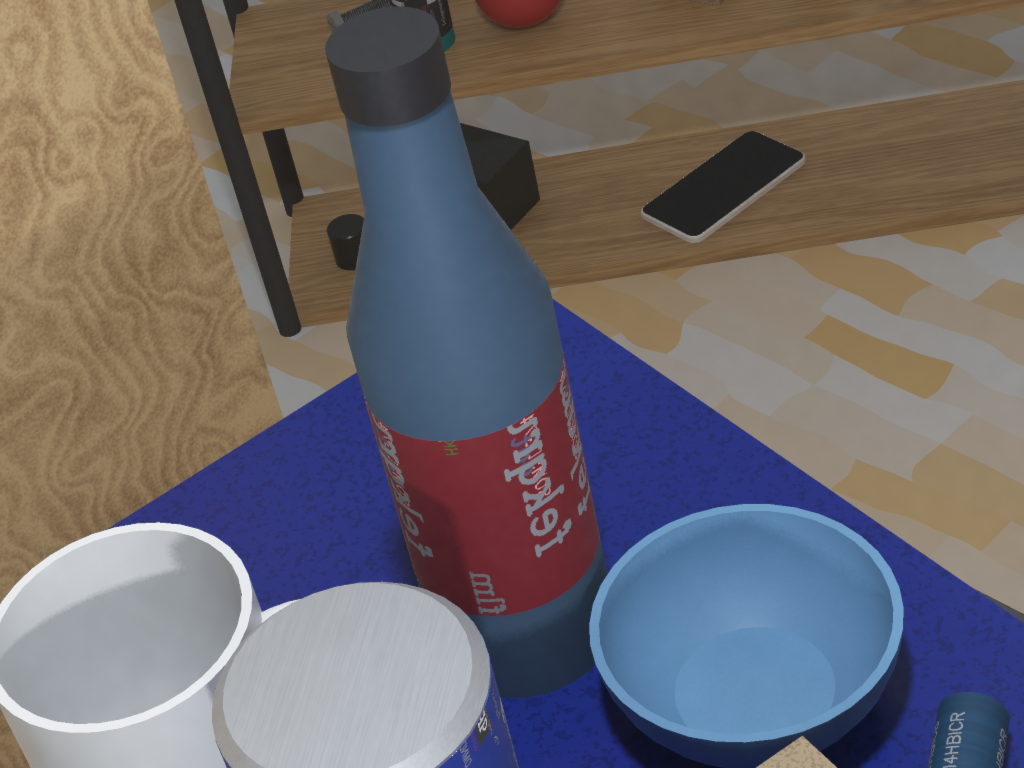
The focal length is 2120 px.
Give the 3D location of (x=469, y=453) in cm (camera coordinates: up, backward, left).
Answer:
(-2.0, -60.5, 1.2)

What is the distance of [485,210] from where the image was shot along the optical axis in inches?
22.90

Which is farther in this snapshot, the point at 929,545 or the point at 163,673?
the point at 929,545

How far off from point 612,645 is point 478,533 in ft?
0.200

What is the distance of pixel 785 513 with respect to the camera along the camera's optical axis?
2.186ft

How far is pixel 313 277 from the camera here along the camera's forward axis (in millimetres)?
2023

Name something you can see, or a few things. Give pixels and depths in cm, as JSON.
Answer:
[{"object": "bowl", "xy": [747, 632], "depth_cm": 67.7}, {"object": "bottle", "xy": [463, 367], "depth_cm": 58.5}]

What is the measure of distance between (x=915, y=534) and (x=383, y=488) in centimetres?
98.8

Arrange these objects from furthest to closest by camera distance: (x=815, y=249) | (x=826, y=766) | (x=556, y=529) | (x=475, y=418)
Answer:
1. (x=815, y=249)
2. (x=556, y=529)
3. (x=475, y=418)
4. (x=826, y=766)

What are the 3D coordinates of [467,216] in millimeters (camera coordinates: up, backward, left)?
(45, -574, 12)

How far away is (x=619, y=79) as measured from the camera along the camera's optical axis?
2211 millimetres

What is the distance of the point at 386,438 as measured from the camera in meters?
0.617

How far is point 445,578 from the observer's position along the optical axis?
0.647 m

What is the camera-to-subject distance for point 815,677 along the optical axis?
2.163 feet

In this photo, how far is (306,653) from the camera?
558mm

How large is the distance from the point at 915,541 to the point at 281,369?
61.7 centimetres

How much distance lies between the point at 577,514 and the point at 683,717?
0.239 ft

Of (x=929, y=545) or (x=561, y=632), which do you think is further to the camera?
(x=929, y=545)
